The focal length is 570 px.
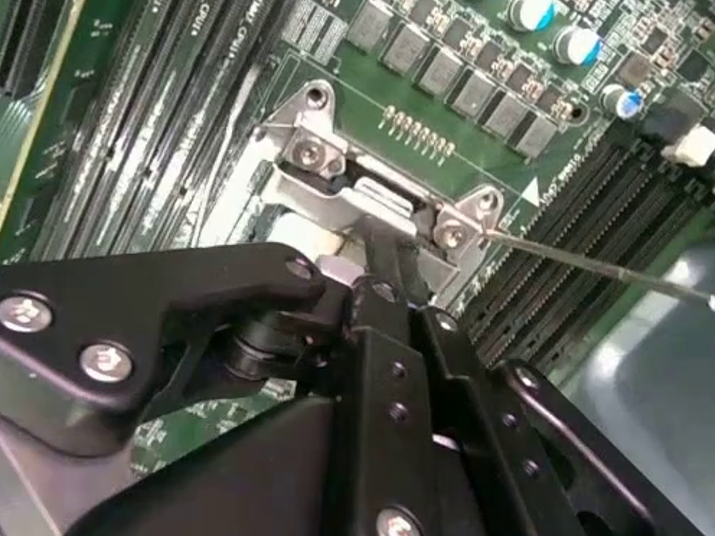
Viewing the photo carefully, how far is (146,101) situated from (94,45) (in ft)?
0.07

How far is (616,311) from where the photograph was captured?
7.30 inches

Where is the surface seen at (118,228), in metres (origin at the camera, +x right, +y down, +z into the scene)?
(-0.068, -0.011, 0.160)

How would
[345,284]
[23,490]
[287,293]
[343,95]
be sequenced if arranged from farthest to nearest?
[343,95] → [345,284] → [287,293] → [23,490]

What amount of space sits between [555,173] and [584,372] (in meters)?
0.07

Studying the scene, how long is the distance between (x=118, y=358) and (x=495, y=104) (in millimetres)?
116

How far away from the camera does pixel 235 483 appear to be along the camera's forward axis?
0.07 metres

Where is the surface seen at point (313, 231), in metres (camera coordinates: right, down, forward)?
(-0.012, -0.010, 0.160)

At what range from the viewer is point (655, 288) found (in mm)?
177

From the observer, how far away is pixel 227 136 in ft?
0.50

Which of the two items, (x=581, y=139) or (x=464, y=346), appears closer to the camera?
(x=464, y=346)

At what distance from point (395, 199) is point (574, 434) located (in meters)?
0.08

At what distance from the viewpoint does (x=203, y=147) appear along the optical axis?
0.15 meters

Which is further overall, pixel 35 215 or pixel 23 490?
pixel 35 215

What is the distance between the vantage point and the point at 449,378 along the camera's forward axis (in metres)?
0.11

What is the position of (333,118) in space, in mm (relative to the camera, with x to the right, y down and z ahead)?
(-6, -40, 153)

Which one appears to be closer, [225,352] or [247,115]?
[225,352]

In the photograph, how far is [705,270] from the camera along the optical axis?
17.4 cm

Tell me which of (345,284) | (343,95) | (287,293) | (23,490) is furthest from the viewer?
(343,95)

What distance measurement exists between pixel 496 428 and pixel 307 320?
0.04m

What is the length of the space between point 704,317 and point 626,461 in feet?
0.27

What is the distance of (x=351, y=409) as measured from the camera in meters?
0.08

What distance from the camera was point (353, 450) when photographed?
0.236ft
